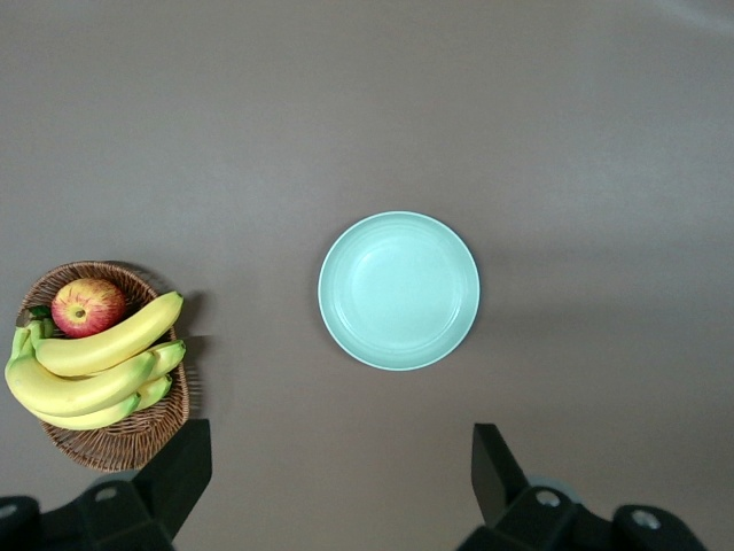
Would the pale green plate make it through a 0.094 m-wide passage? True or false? False
